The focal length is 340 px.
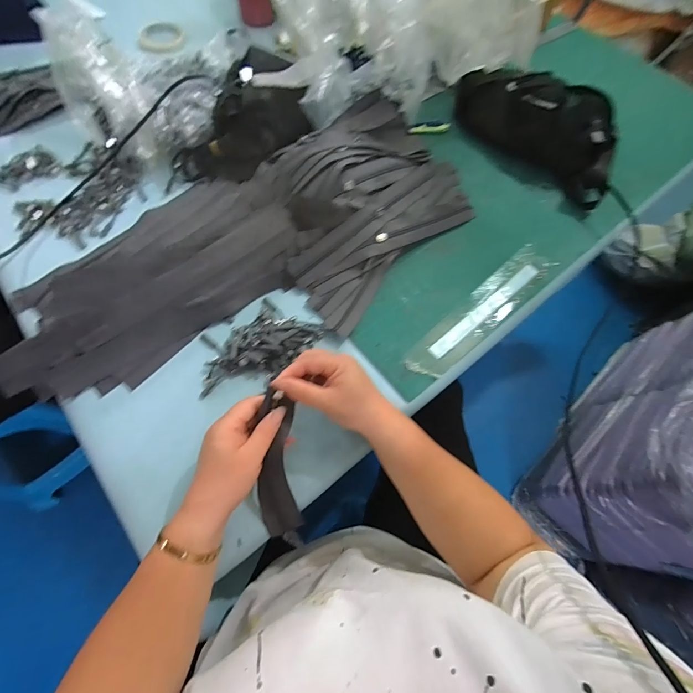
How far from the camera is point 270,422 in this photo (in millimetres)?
348

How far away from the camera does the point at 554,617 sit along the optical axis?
0.24 metres

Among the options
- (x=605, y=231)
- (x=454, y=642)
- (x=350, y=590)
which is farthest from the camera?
(x=605, y=231)

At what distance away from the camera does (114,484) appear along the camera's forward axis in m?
0.38

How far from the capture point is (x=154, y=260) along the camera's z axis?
1.422 ft

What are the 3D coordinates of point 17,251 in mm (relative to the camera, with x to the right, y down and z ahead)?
(-473, -137, 489)

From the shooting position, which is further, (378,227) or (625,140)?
(625,140)

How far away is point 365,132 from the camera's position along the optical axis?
0.52m

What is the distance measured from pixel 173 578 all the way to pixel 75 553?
1.28 m

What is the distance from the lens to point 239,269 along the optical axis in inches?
17.97

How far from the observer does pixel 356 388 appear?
34.6 centimetres

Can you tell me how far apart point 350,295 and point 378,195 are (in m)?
0.15

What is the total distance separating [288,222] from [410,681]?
1.546 ft

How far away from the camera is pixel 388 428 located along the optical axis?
0.34 metres

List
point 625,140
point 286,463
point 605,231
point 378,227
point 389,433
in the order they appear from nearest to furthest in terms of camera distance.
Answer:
point 389,433
point 286,463
point 378,227
point 605,231
point 625,140

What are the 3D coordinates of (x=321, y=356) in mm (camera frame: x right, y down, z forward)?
(-26, 10, 358)

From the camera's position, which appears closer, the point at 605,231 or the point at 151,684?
the point at 151,684

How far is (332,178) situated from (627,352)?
47.24 inches

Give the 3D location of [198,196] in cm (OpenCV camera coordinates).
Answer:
(-22.8, -23.1, 52.3)

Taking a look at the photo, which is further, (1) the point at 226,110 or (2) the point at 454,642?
(1) the point at 226,110

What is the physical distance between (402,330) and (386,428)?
0.530ft

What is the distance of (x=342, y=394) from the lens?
0.35 metres

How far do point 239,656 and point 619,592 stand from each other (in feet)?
3.65
